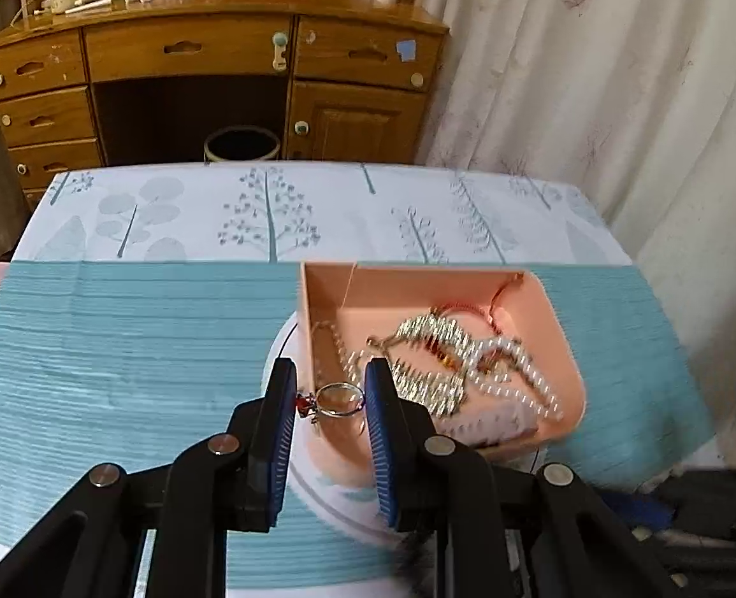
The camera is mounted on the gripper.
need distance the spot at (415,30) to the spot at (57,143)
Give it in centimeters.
approximately 95.5 cm

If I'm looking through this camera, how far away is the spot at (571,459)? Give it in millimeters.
approximately 244 mm

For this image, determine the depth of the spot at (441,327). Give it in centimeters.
approximately 27.1 cm

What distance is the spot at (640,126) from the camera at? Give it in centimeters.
approximately 39.0 cm

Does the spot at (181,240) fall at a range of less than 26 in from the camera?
yes

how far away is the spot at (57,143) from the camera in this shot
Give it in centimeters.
approximately 73.4 cm

